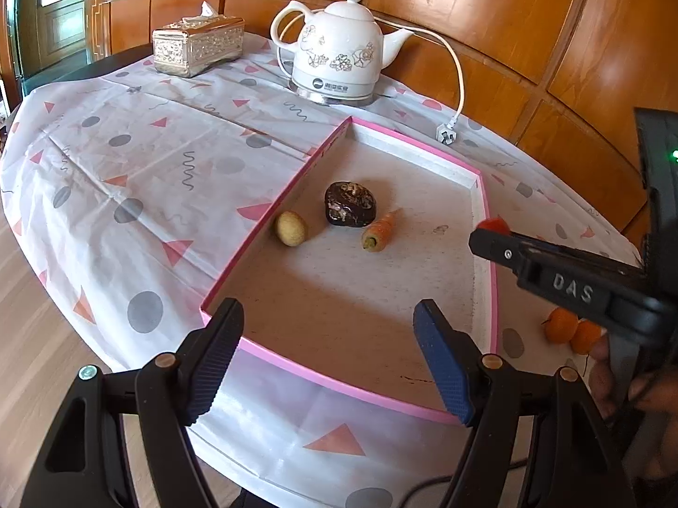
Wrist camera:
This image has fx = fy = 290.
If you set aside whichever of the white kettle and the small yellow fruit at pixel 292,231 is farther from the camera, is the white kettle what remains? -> No
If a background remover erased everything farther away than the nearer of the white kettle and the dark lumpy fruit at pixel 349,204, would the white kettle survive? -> No
